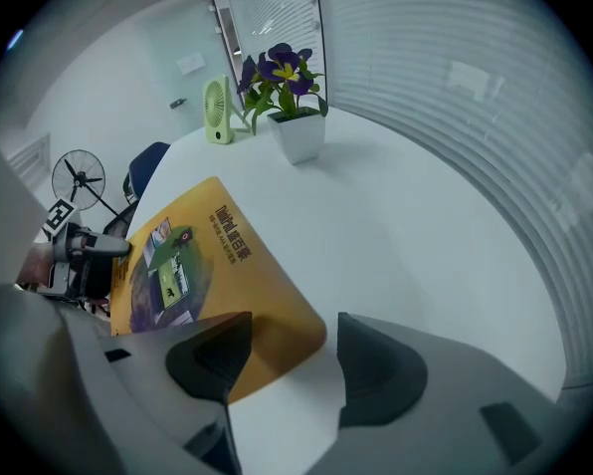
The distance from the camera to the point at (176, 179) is 258 mm.
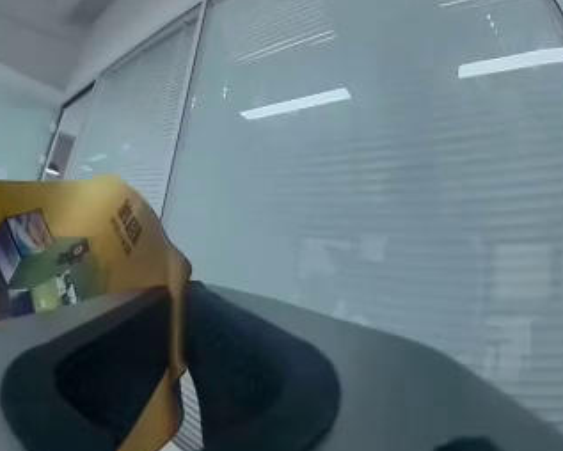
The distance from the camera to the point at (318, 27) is 644 mm.
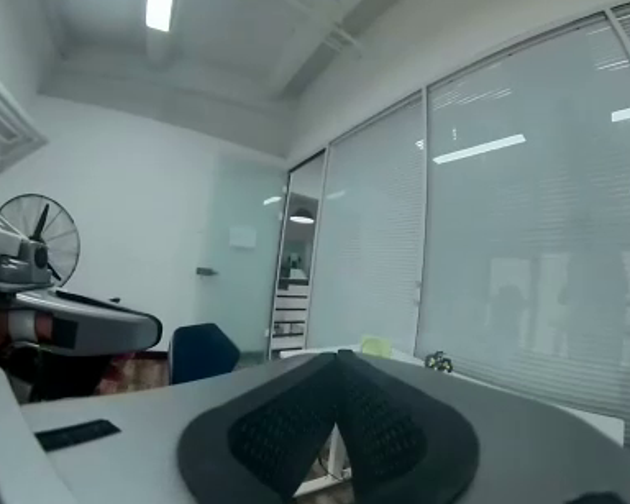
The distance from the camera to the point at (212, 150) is 2515 mm.
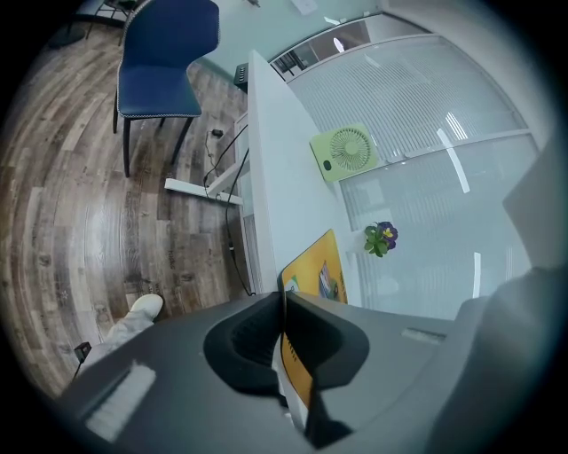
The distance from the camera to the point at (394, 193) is 520 mm.
